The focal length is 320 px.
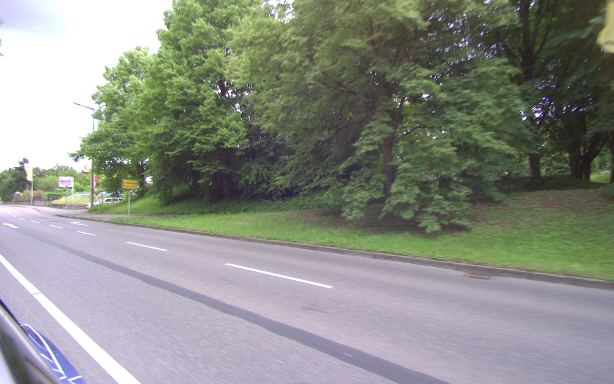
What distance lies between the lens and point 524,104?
31.7ft

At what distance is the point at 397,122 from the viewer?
12.8 meters

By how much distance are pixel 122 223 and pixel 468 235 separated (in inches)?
752

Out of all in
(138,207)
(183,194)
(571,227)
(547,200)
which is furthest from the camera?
(183,194)

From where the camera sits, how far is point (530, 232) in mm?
9050

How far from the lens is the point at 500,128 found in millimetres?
11372

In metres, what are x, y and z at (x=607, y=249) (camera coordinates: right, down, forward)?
(7.08, 1.32, 7.39)

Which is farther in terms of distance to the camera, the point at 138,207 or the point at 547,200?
the point at 138,207

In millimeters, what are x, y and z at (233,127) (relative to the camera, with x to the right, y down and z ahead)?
(-4326, -3913, 20135)

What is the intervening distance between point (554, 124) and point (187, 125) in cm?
2219

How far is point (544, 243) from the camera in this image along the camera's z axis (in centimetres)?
825

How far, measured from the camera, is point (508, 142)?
9588mm

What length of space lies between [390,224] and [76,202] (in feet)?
155

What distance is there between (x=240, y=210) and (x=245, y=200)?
2283mm

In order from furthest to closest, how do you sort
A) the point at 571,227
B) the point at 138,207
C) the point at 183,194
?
the point at 183,194, the point at 138,207, the point at 571,227

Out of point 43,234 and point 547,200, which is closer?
point 547,200

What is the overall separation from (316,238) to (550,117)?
1394 centimetres

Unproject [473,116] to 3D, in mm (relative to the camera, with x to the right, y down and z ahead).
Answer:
(5031, -2121, 9371)

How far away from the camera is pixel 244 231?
13.0 meters

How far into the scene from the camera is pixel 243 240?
39.1 ft

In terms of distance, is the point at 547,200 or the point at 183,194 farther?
the point at 183,194

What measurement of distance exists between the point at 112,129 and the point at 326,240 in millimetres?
28350

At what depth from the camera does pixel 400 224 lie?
1159 cm
